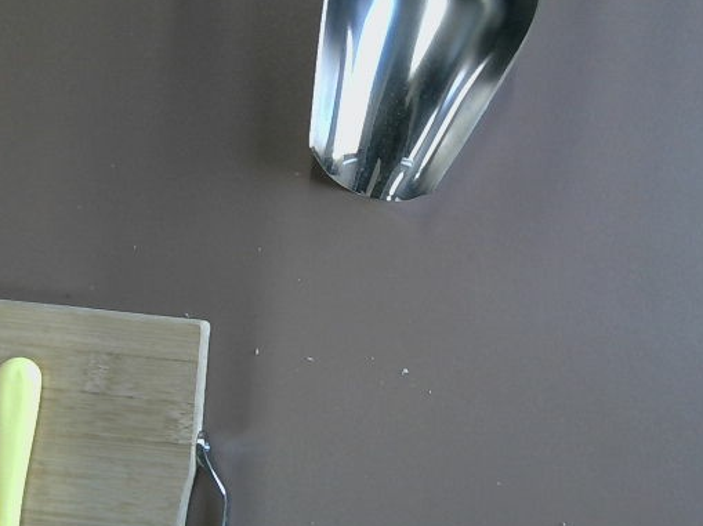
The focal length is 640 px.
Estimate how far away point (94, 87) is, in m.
0.339
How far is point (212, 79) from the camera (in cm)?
33.7
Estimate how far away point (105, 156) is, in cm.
34.2
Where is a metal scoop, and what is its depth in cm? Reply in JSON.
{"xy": [419, 72], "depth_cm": 31.1}
